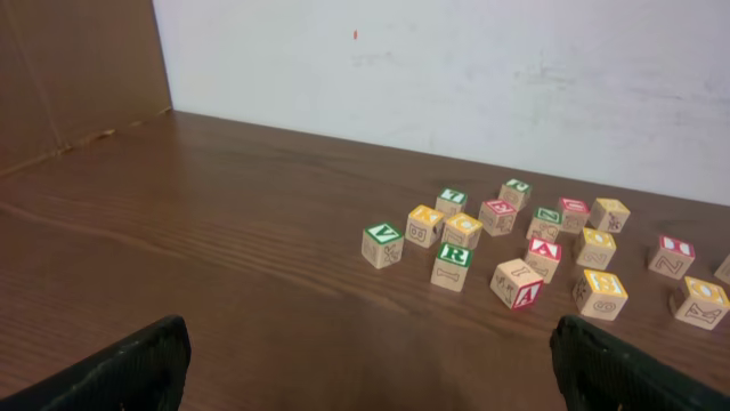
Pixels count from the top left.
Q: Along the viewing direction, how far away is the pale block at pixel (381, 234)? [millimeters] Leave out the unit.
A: 363
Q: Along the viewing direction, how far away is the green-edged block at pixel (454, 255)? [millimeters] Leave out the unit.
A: 343
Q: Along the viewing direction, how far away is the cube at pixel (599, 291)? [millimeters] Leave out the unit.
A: 317
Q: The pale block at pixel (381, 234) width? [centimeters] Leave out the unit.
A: 4.0
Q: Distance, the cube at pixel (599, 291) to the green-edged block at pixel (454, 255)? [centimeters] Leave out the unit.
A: 12.6
